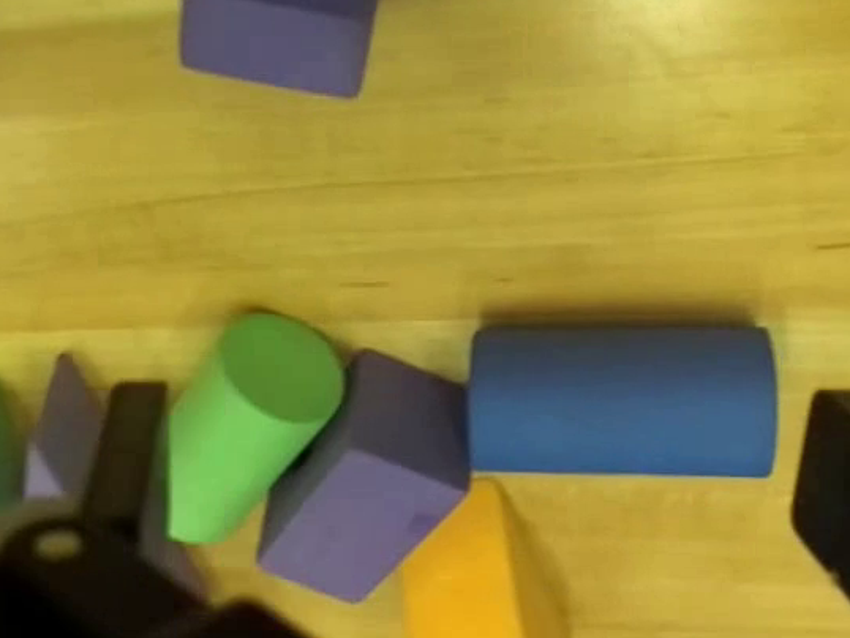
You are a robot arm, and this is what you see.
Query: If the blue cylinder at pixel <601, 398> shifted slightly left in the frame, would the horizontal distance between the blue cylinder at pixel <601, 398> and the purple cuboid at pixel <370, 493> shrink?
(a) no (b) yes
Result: (b) yes
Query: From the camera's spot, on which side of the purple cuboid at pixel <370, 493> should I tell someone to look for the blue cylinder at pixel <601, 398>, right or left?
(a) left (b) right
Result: (b) right
